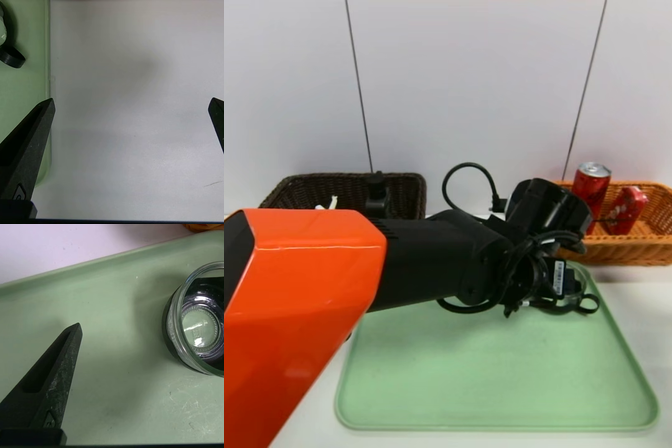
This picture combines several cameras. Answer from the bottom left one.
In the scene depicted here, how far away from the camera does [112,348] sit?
0.162 metres

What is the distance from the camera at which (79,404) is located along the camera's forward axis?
0.157 meters

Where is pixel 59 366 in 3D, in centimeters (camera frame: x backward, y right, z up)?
(-8.9, -2.2, -1.3)

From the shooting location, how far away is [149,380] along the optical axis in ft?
0.524

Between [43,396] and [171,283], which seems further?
[171,283]

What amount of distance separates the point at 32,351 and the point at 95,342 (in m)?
0.047

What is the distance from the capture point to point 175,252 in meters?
0.172

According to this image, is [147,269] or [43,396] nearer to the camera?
[43,396]

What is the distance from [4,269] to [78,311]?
0.213ft

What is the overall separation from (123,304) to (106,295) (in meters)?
0.015

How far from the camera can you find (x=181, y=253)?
17.3 cm

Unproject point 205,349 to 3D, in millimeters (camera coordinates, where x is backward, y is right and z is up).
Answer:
(-157, 77, -11)

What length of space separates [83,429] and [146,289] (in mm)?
122

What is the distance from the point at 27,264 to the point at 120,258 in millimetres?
74

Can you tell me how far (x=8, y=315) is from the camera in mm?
163

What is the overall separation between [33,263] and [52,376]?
0.119 m

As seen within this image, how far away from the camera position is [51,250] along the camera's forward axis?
0.171 m

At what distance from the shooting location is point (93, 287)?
0.549 ft

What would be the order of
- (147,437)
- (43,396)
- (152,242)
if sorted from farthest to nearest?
(152,242) → (147,437) → (43,396)

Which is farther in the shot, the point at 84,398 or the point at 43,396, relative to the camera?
the point at 84,398

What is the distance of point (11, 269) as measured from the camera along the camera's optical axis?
16.8cm

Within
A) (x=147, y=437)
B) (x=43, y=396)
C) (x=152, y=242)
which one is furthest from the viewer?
(x=152, y=242)

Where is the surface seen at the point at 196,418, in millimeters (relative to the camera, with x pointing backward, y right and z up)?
(-157, 69, -68)
